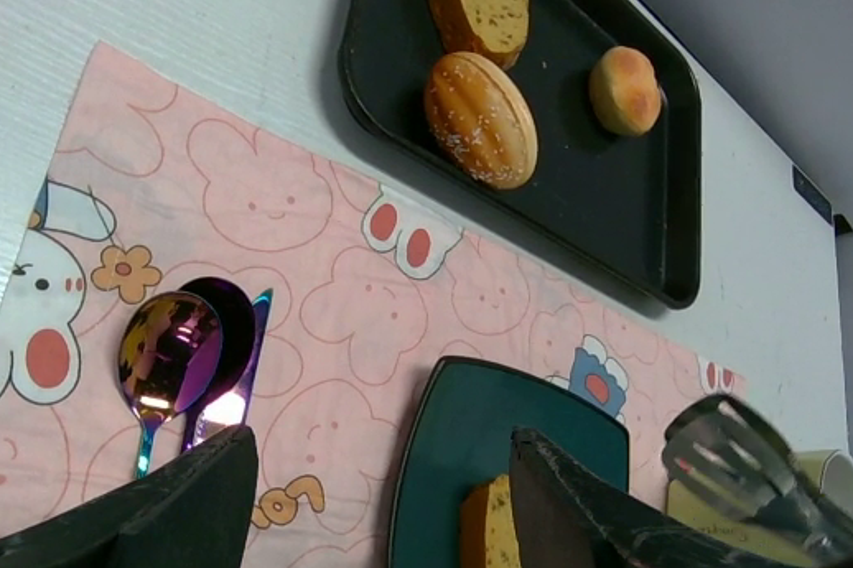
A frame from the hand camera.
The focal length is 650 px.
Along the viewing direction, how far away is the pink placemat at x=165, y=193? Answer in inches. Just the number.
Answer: 11.2
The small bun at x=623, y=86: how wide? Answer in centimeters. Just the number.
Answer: 5.2
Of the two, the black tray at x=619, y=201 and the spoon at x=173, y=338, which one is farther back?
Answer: black tray
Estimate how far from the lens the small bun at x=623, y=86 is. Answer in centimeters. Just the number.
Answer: 47.5
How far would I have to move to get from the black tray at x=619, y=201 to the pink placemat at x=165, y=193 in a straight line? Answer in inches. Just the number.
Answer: 14.0
